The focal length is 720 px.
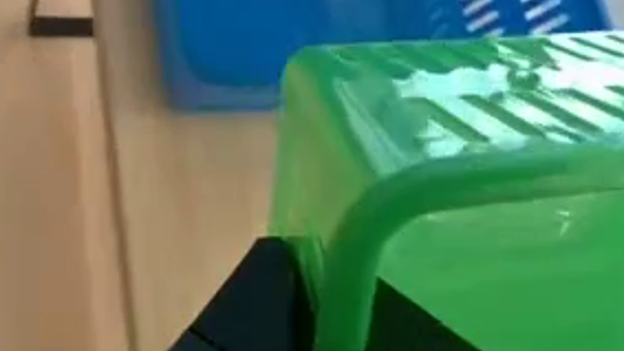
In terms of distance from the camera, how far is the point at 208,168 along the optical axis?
8.97 inches

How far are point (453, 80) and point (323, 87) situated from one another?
0.02m

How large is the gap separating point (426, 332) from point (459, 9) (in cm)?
24.6

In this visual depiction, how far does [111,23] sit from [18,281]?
0.16m

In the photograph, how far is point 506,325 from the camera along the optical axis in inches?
6.41

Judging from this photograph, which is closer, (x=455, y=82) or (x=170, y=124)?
(x=455, y=82)

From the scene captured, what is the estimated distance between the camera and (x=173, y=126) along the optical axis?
226mm

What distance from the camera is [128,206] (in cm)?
21.2

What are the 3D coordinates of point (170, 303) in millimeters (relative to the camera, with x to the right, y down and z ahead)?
(-42, 38, 210)

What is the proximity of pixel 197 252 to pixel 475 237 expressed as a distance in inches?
3.82

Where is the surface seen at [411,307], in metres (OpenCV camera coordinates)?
(0.011, 0.015, 0.083)

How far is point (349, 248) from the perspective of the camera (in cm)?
7.2

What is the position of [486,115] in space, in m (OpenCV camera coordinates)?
(0.019, -0.007, 0.084)

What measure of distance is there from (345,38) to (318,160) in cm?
19.5

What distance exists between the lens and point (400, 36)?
11.42 inches

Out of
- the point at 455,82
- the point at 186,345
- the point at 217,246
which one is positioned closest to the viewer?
the point at 186,345

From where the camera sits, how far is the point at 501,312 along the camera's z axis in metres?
0.16

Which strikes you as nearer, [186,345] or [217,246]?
[186,345]

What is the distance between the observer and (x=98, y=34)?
227 millimetres

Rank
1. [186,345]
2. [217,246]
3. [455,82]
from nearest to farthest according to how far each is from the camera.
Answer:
[186,345] → [455,82] → [217,246]

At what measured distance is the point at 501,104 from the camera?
0.09 meters

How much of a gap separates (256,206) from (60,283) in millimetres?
153

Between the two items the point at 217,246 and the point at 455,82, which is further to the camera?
the point at 217,246
